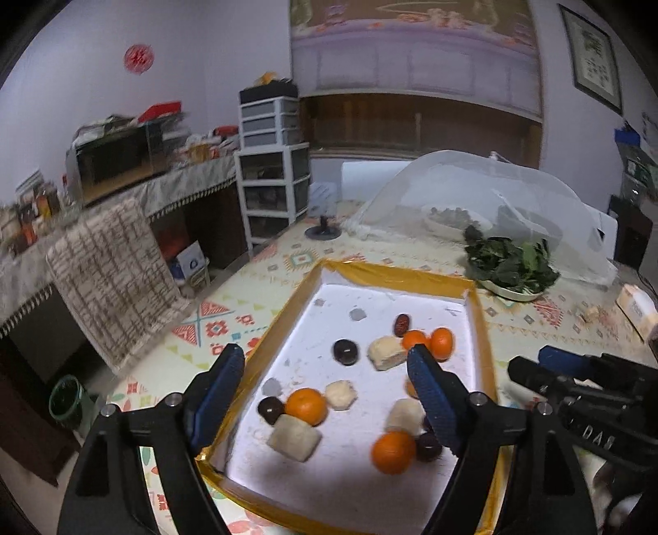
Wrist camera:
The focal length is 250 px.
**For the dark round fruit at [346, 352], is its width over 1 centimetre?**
Yes.

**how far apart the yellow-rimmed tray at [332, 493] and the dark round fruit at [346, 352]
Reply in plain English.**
The vector from the yellow-rimmed tray at [332, 493] to the dark round fruit at [346, 352] has a length of 14.2 centimetres.

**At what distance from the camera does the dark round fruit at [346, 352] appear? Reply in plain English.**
From where the picture was taken, the dark round fruit at [346, 352] is about 25.2 centimetres away.

